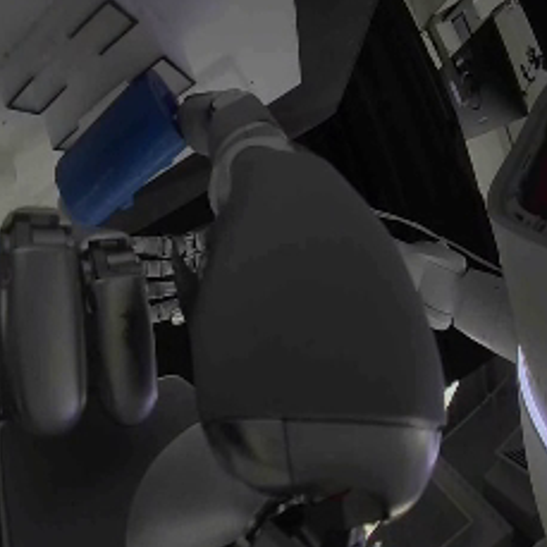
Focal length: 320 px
(1) distance from camera to point (101, 106)? In m, please.
Solution: 0.116 meters
(2) Camera distance of point (56, 82)? In m, please.
Solution: 0.090 meters
(3) Find the depth of the block at (120, 156). In m, please.
Solution: 0.111 meters
(4) Depth reading at point (39, 60)? In m, please.
Solution: 0.076 meters
(5) For my depth test, please say which of point (395, 106) and point (20, 173) is the farther object.
Solution: point (395, 106)
